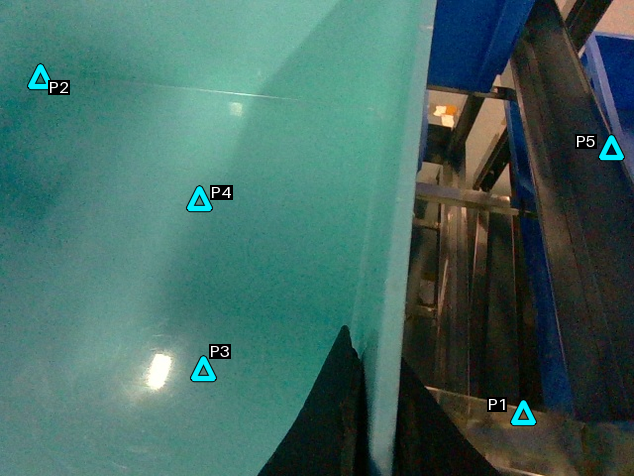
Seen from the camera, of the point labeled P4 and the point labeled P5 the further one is the point labeled P5.
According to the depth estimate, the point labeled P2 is 0.225m from the camera.
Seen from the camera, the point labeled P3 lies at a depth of 0.163m.
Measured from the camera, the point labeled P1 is 0.251m away.
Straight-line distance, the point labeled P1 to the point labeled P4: 0.233m.
